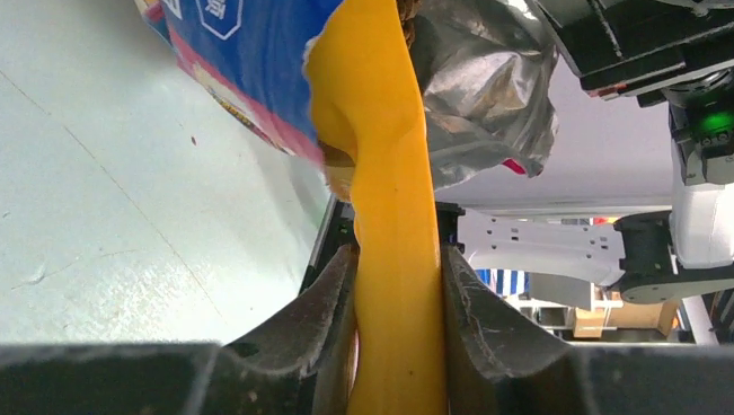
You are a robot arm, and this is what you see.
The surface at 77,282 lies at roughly 0.26 m from the camera.
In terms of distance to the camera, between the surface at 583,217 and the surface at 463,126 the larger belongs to the surface at 583,217.
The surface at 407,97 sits 0.15 m from the camera.
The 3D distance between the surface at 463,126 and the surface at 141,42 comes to 0.20 m.
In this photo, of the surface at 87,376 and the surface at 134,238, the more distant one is the surface at 134,238.
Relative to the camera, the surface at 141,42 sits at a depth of 0.30 m.
